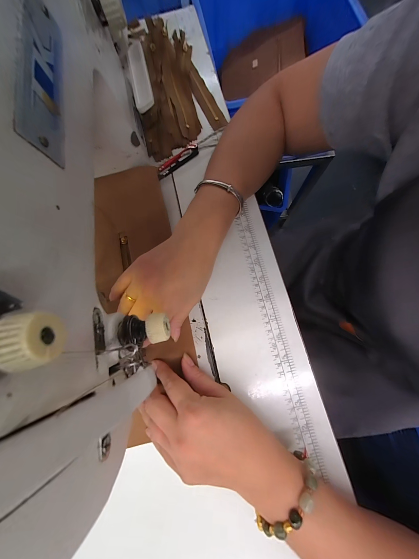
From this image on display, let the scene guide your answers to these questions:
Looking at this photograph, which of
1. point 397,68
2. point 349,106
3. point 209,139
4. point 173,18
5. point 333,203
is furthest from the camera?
point 333,203

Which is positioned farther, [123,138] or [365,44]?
[123,138]

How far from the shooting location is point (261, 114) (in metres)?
0.246

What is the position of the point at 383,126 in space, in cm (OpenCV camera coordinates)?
(16.4, -14.4, 18.7)

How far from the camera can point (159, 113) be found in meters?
0.306

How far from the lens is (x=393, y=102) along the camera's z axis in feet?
0.568

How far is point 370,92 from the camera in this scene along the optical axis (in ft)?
0.589

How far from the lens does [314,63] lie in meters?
0.226

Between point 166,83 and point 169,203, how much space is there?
0.213 m

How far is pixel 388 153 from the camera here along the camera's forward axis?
203 millimetres

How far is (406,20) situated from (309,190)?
26.98 inches

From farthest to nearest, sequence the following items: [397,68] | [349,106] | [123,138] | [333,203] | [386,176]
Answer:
[333,203], [123,138], [386,176], [349,106], [397,68]

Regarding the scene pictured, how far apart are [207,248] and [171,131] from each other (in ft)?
0.727

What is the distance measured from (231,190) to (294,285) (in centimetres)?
27.0

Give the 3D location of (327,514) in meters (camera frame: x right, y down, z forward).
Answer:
(0.097, 0.192, 0.163)

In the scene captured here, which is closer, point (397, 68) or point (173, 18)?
point (397, 68)

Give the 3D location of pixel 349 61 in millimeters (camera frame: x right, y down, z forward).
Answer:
(130, -202, 184)

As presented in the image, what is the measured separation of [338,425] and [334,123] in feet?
1.304

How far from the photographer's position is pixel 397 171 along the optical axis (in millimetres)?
204

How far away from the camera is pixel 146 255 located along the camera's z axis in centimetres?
22.1

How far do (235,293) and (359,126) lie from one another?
21.8cm

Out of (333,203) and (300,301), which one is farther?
(333,203)

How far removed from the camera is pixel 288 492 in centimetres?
16.9
